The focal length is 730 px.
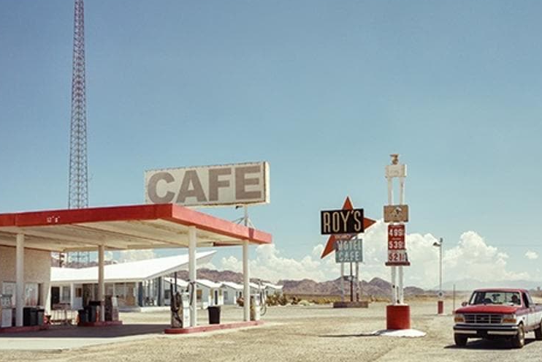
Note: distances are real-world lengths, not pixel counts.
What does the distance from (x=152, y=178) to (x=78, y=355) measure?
2387 centimetres

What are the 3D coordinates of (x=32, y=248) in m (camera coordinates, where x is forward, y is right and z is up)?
(41.80, -13.47, -3.81)

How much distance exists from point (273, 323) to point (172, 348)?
16681mm

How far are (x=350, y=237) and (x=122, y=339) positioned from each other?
45752 millimetres

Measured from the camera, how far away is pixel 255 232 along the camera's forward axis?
36957 millimetres

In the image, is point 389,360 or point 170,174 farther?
point 170,174

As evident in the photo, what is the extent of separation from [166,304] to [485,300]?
52492 millimetres

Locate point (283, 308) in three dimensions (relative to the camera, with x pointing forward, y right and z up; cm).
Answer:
(7007, 123, -1220)

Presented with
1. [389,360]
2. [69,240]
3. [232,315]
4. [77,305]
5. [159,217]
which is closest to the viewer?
[389,360]

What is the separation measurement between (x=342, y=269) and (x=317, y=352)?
50982mm

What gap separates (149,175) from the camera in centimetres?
4359

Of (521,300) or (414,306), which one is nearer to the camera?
(521,300)

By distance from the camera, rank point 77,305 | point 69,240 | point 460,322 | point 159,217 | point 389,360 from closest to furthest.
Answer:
point 389,360 → point 460,322 → point 159,217 → point 69,240 → point 77,305

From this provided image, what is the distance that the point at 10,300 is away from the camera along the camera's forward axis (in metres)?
35.6

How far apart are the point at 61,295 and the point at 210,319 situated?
39.0 metres

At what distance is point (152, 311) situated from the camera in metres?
62.1

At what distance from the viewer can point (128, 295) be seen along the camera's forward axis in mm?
66633

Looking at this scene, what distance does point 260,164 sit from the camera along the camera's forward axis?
131 feet

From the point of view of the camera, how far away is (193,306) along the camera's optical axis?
29398 millimetres

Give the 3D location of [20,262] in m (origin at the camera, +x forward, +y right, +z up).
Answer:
(31.54, -10.66, -3.46)

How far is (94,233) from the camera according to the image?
112ft

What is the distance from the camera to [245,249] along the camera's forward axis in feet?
124

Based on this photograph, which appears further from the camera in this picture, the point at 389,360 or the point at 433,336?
the point at 433,336
